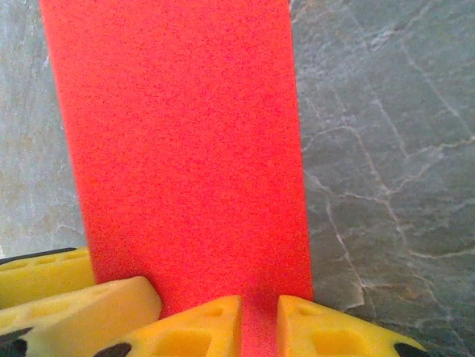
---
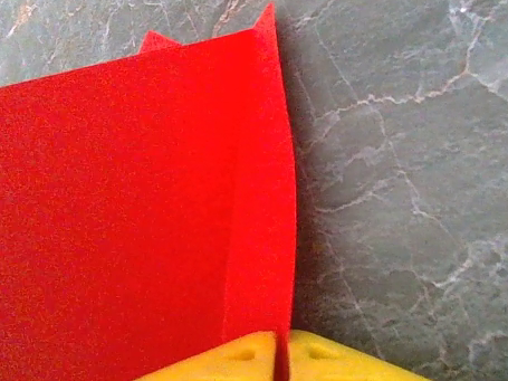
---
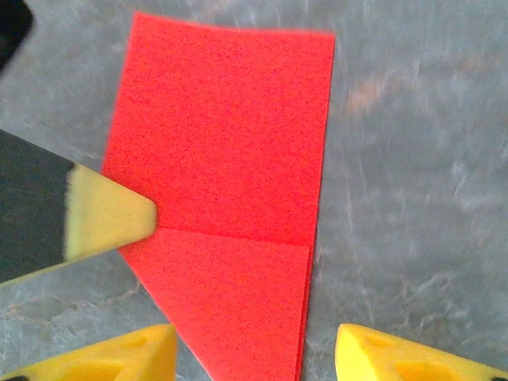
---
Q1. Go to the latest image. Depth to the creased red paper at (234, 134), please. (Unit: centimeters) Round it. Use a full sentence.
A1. The camera is separated from the creased red paper at (234, 134) by 17 centimeters.

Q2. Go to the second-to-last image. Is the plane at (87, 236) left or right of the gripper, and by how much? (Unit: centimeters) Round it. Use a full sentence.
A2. The left-right offset of the plane at (87, 236) with respect to the end effector is 5 centimeters to the left.

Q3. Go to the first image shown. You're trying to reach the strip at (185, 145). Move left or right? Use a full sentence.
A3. To grasp the strip at (185, 145), the jaws have to slide left.

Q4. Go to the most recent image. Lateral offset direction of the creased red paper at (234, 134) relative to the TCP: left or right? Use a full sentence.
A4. The lateral correction needed for the creased red paper at (234, 134) is to the left.

